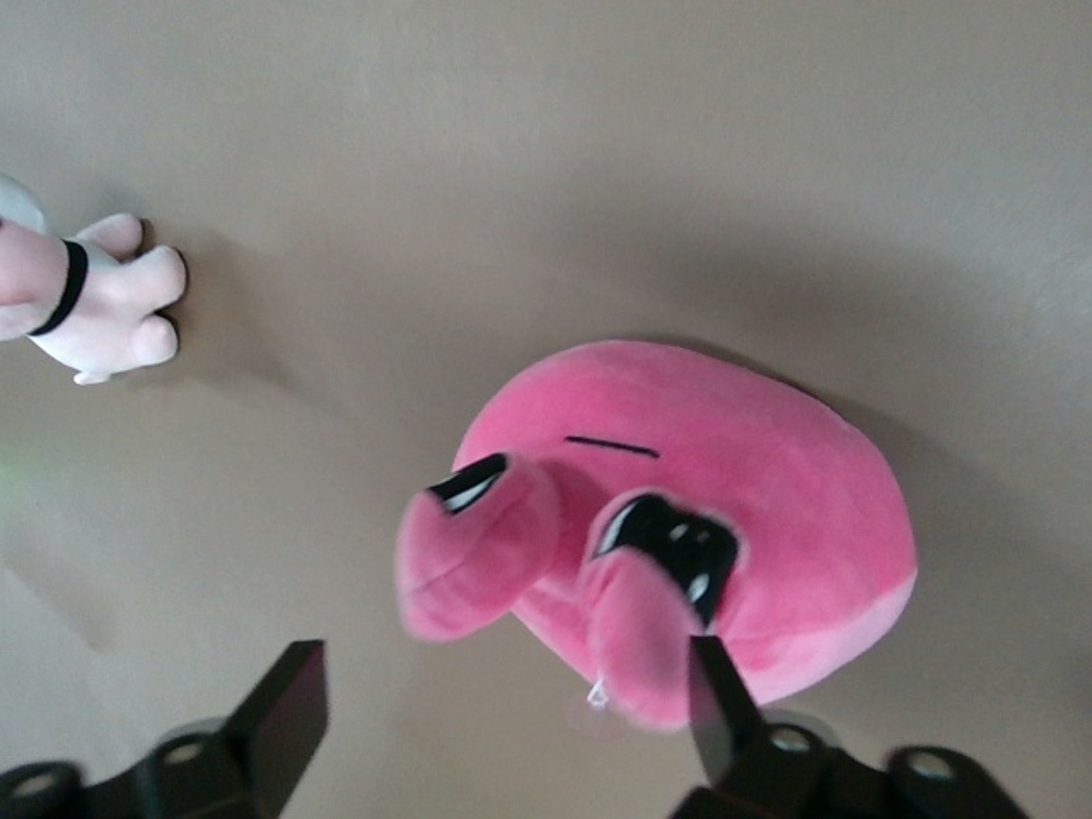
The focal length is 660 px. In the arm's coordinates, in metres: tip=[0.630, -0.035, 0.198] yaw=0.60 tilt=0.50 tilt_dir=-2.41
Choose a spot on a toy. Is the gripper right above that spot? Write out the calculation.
Toy: pixel (751, 495)
Spot straight below the gripper: (575, 590)
Offset right in the image ≈ 0.047 m
Offset up in the image ≈ 0.031 m
Image right, in the arm's axes = (cos(yaw), sin(yaw)) = (cos(0.60), sin(0.60)) = (0.825, 0.565)
Image up, in the arm's axes = (-sin(yaw), cos(yaw)) = (-0.565, 0.825)
Move = offset right * image right + offset up * image up = 0.047 * (0.825, 0.565) + 0.031 * (-0.565, 0.825) = (0.021, 0.052) m
New position = tip + move = (0.630, -0.035) + (0.021, 0.052) = (0.651, 0.017) m
Length of the move = sqrt(0.021^2 + 0.052^2) = 0.056 m
Lined up (within 0.02 m)? 0.056 >= 0.02, so no
